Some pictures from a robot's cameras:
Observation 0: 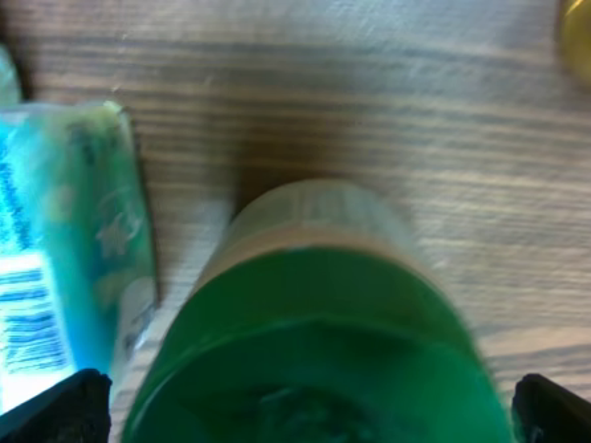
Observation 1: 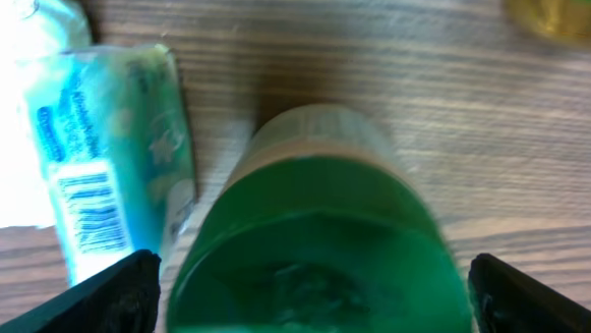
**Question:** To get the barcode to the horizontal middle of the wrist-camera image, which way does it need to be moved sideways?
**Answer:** right

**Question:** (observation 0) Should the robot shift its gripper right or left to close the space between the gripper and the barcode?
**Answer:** left

